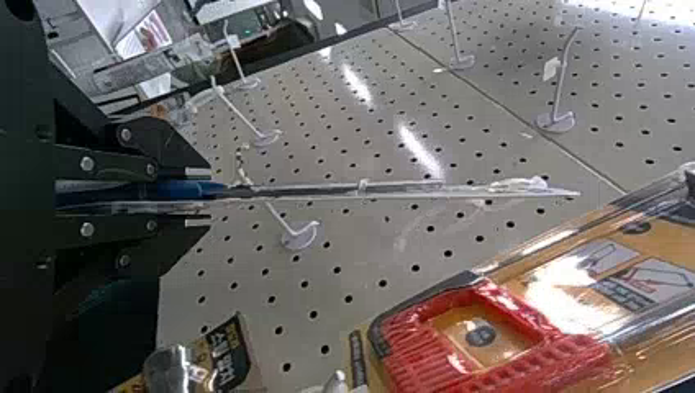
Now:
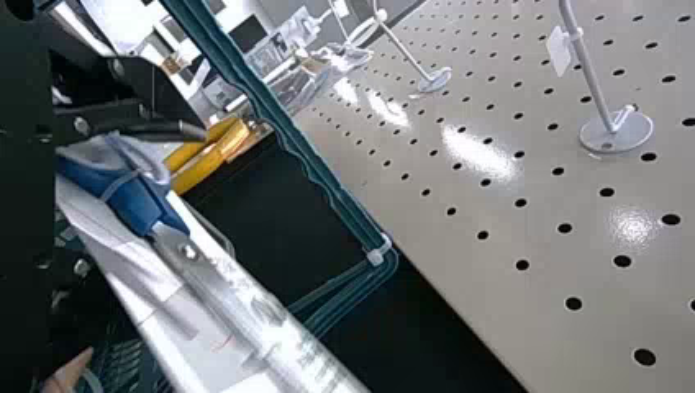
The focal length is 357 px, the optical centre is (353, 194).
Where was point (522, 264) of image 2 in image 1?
[202, 299]
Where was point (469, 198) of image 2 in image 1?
[213, 245]
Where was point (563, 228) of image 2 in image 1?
[233, 285]
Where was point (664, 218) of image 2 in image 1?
[270, 297]
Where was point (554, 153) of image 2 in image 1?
[268, 234]
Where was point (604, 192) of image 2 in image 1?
[265, 271]
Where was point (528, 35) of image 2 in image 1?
[334, 130]
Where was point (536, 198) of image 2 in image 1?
[238, 261]
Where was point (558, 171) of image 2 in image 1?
[261, 247]
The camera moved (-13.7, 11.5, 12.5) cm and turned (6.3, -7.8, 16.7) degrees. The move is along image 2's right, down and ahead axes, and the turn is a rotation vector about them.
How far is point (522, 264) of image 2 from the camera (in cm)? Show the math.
In image 1: (202, 299)
Lens distortion: small
Without the rotation = (202, 299) rotated by (-6.3, 7.8, -16.7) degrees = (292, 370)
Disparity in x = 292 − 522 = -230 px
Pixels from centre = 292 − 353 = -61 px
Depth = (focal length × move right − pixels from centre × move ahead) / disparity = (357 × (-13.7) − (-61) × 12.5) / (-230) = (-4890.9 − (-762.5)) / (-230) = -4128.4 / (-230) = 17.9 cm
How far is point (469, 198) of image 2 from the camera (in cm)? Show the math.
In image 1: (213, 245)
Lens distortion: small
Without the rotation = (213, 245) rotated by (-6.3, 7.8, -16.7) degrees = (289, 314)
Disparity in x = 289 − 469 = -180 px
Pixels from centre = 289 − 353 = -64 px
Depth = (focal length × move right − pixels from centre × move ahead) / disparity = (357 × (-13.7) − (-64) × 12.5) / (-180) = (-4890.9 − (-800)) / (-180) = -4090.9 / (-180) = 22.7 cm
